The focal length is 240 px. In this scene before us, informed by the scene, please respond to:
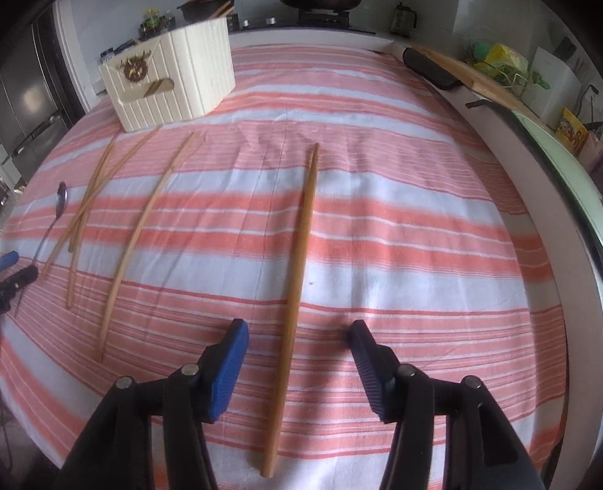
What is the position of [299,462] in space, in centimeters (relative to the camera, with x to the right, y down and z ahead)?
(0.0, 10.7, 8.0)

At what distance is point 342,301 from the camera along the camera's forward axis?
129mm

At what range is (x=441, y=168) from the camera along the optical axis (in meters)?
0.197

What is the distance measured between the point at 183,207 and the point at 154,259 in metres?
0.047

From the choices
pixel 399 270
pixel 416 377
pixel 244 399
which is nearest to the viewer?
pixel 416 377

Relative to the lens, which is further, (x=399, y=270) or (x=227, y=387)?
(x=399, y=270)

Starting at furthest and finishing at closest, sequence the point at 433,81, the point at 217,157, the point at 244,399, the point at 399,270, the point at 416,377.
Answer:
the point at 433,81 → the point at 217,157 → the point at 399,270 → the point at 244,399 → the point at 416,377

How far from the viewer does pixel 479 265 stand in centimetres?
14.2

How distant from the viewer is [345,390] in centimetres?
10.3

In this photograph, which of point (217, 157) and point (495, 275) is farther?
point (217, 157)

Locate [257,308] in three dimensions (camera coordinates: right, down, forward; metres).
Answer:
(-0.025, 0.035, 0.127)

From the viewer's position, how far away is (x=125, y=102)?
0.205 meters

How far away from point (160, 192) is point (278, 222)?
0.371 ft

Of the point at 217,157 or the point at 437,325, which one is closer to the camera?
the point at 437,325

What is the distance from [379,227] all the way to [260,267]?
8.4 cm

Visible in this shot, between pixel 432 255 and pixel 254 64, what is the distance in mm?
473

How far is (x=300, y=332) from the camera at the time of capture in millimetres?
119

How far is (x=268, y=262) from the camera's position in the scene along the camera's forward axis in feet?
0.468

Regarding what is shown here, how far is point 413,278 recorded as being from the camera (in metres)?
0.137

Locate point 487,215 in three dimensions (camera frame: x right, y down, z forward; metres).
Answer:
(0.171, -0.031, 0.168)

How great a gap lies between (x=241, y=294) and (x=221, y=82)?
286 millimetres

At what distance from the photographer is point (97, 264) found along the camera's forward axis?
0.456ft

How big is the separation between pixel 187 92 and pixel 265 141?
128 mm
